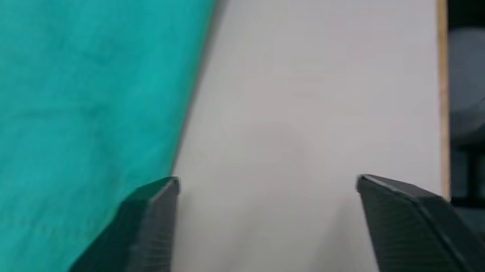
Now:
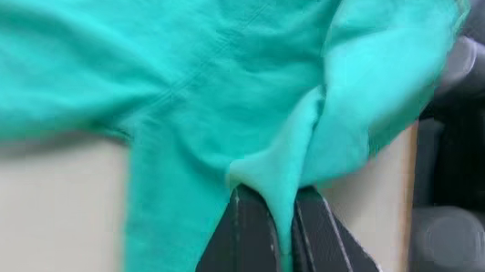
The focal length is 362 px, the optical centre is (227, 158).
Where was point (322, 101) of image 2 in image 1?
moved
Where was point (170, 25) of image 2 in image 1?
out of view
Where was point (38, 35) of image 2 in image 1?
out of view
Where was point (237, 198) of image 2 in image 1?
on the gripper
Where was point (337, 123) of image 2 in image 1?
out of view
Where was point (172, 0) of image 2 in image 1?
out of view
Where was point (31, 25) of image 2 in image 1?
out of view
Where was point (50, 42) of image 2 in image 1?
out of view
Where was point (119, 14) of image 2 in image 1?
out of view
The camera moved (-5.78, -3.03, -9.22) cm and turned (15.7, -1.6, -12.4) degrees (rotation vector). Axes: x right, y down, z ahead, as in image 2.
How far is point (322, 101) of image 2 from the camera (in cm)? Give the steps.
Same point in image 1: it moved, so can't triangulate
Estimated depth ≈ 8.6 cm
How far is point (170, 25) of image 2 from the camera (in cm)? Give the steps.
Same point in image 1: out of view, so can't triangulate
Estimated depth ≈ 22.3 cm
